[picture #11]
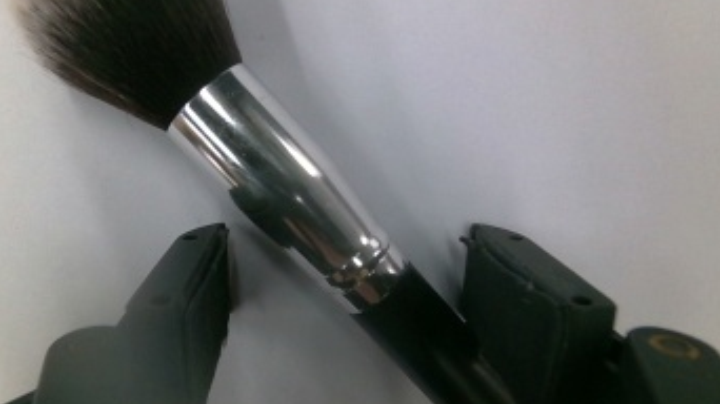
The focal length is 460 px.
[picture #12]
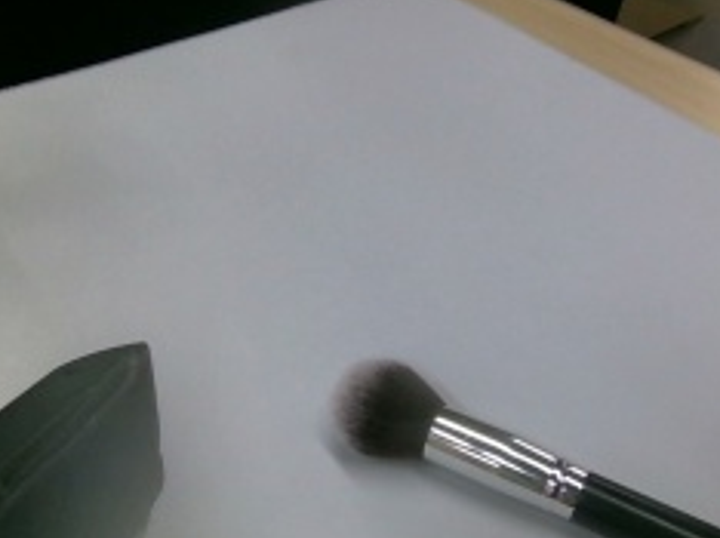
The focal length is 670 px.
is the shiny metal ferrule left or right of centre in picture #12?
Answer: right
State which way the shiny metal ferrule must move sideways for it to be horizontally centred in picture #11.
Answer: right
